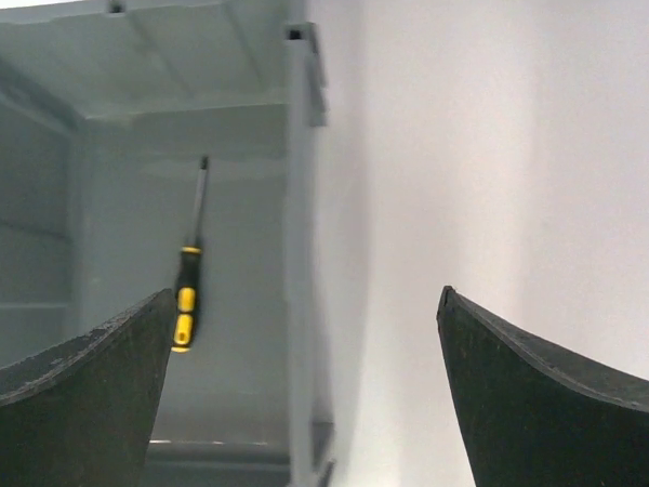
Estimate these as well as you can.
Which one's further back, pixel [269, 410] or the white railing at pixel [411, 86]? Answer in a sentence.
I don't see the white railing anywhere in the frame.
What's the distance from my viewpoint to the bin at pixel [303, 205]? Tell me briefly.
About 31.7 centimetres from the camera.
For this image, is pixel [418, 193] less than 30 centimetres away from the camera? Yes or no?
No.
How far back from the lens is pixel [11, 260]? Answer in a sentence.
The depth is 40.3 centimetres.
